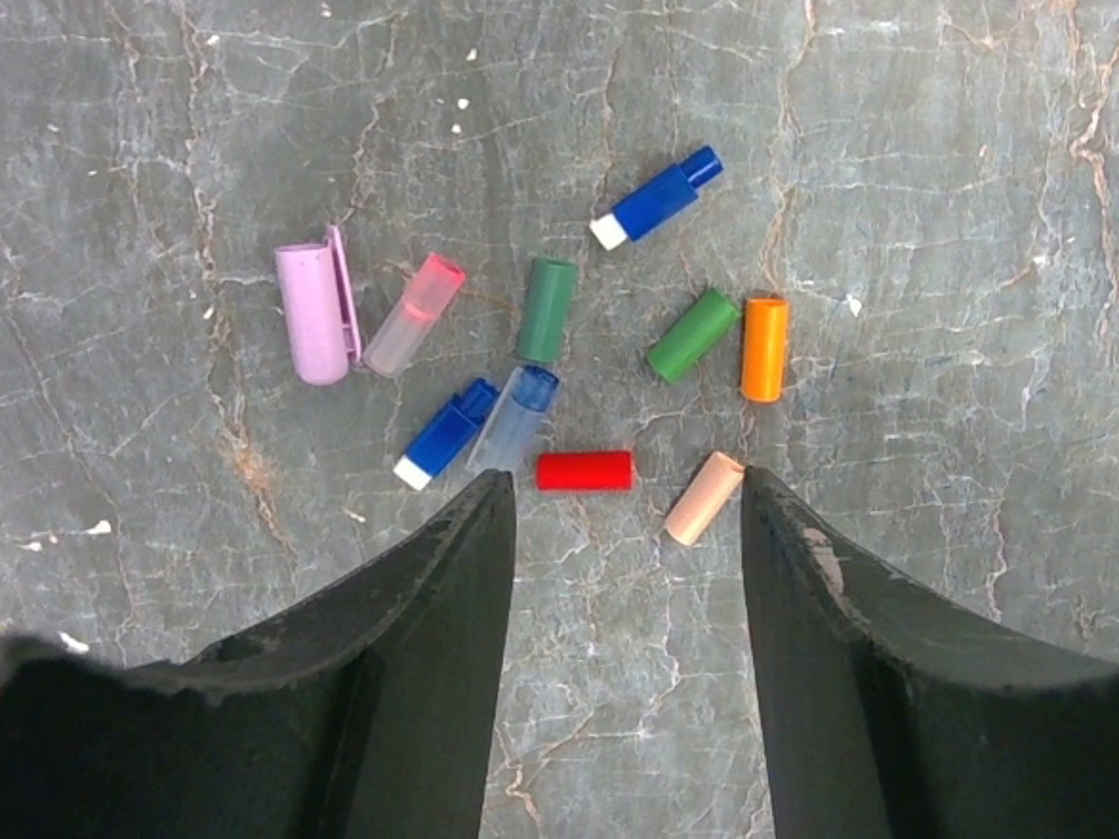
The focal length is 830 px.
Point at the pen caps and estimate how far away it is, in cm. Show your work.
Pixel: (546, 311)
Opposite edges: (534, 362), (558, 258)
Size in the image = sqrt((558 - 534)^2 + (362 - 258)^2) = 107 px
True size: about 3.2 cm
Depth = focal length * true size / size in the image = 830 * 3.2 / 107 = 24.8 cm
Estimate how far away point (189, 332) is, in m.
0.255
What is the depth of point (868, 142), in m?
0.243
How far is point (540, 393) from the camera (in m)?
0.252
